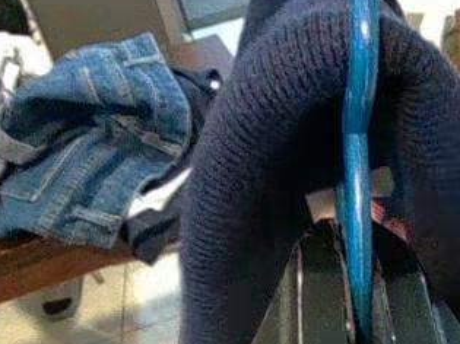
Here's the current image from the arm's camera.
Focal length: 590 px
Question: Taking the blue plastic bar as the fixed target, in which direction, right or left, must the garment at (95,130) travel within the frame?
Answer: Right.

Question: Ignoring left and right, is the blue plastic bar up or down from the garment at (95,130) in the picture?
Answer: Down.

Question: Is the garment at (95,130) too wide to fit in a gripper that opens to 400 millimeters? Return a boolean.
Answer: False

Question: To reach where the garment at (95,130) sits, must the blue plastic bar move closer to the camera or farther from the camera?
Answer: Farther.

